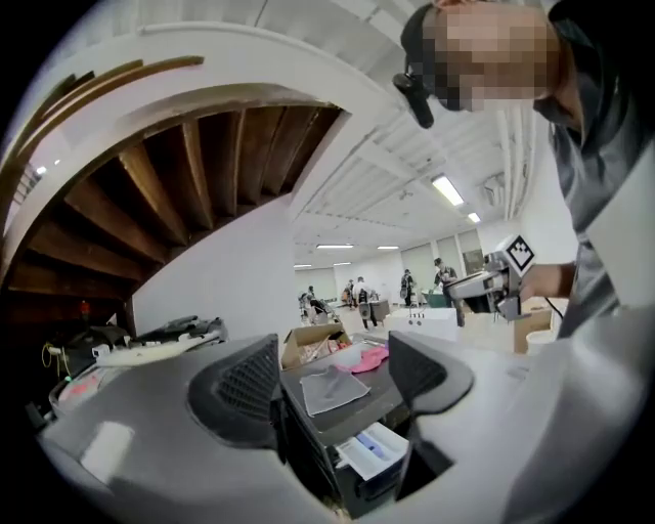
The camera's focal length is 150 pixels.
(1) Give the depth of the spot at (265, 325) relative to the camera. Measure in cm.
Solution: 144.1 cm
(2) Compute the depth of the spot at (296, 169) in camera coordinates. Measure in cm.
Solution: 154.8 cm
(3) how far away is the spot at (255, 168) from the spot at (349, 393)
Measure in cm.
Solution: 152.3 cm
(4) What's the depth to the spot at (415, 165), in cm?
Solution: 170.3 cm
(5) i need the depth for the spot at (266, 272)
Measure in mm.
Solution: 1568 mm
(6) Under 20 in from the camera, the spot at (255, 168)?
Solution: No
